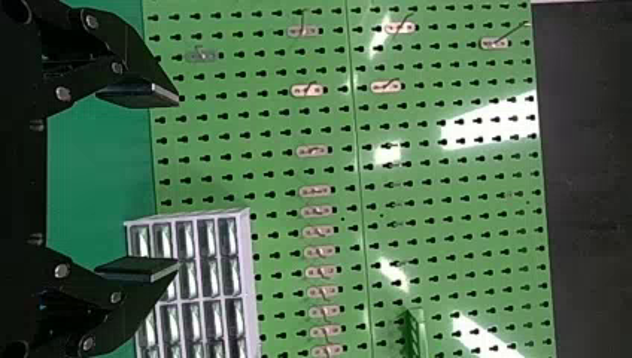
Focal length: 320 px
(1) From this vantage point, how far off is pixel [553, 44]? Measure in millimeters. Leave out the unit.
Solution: 951
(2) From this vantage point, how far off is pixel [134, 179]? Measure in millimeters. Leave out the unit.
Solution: 668
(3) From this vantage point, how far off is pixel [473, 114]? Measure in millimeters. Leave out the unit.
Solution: 830
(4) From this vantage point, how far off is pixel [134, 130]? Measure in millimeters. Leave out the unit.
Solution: 680
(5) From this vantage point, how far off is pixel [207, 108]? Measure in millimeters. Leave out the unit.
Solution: 776
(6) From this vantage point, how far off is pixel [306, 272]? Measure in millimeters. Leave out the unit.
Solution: 792
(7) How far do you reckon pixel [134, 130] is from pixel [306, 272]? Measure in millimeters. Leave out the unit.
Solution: 504
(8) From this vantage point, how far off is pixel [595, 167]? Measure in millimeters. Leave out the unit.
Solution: 951
